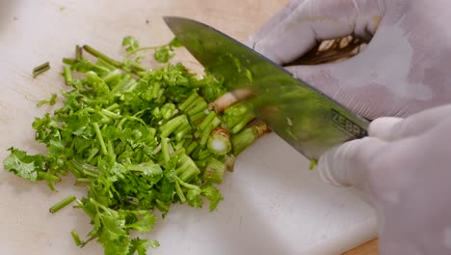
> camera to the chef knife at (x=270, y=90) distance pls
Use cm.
Approximately 65.9 centimeters.
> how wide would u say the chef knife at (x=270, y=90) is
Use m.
Approximately 0.041 meters.
